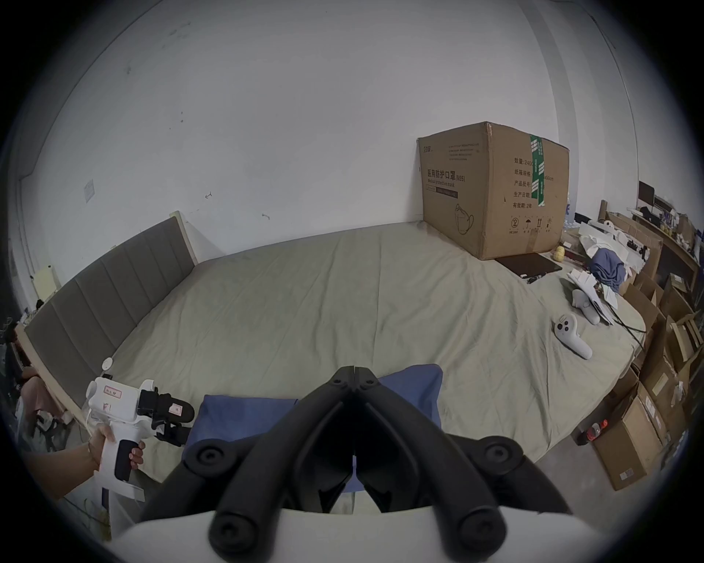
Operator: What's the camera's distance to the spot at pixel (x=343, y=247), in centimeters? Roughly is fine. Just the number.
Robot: 93
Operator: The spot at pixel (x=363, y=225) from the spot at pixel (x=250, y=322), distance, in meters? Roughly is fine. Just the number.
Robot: 0.88
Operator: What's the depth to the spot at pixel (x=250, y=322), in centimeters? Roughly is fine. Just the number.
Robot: 54
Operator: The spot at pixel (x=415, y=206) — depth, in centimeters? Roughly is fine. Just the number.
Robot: 117
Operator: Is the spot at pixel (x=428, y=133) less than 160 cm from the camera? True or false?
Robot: True
